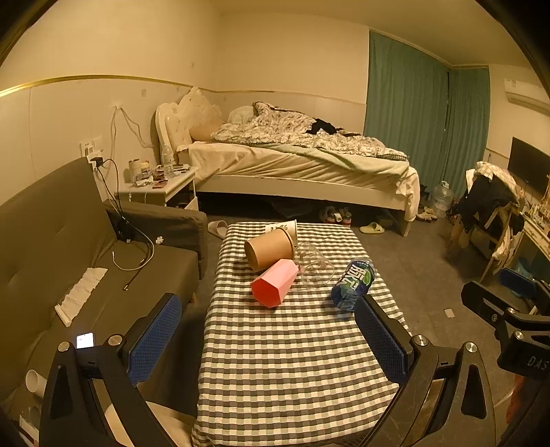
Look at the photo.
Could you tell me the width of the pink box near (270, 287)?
5.7 centimetres or so.

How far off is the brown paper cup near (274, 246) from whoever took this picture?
I'd estimate 44.4 centimetres.

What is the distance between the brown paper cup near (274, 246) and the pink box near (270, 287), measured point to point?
It comes to 10.5 centimetres.

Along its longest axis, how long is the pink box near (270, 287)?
10.5 centimetres.

